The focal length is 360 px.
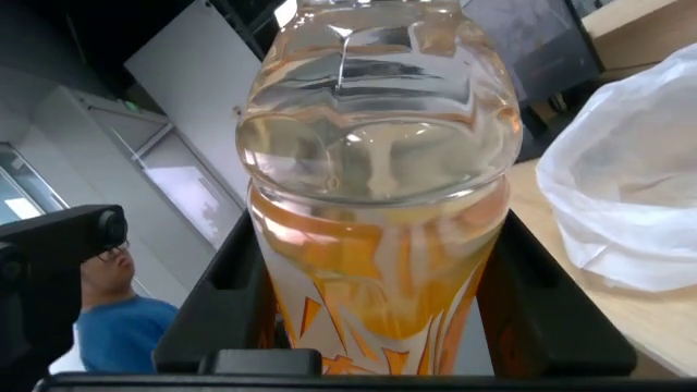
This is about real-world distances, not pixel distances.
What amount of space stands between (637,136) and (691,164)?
0.073 metres

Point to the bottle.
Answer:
[375,218]

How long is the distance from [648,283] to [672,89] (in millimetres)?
247

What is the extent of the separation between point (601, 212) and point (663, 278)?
0.136 metres

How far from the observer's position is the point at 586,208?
19.02 inches

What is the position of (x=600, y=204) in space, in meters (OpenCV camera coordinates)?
(0.354, 0.012, 0.490)

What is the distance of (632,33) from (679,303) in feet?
1.688

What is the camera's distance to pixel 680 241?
1.183ft

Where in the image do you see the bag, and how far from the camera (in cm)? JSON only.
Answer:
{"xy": [631, 186], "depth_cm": 48.4}

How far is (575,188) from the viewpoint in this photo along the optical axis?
1.608 feet

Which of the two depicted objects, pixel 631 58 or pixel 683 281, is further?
pixel 631 58

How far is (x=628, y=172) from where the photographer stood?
0.479 metres

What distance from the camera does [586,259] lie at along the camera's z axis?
1.395ft

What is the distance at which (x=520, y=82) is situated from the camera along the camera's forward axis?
84.4cm

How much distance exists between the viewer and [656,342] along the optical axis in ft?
1.075

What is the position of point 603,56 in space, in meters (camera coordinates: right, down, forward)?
(0.507, -0.277, 0.693)

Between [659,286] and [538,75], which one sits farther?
[538,75]

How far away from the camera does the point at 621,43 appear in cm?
64.8

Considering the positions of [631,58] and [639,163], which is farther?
[631,58]
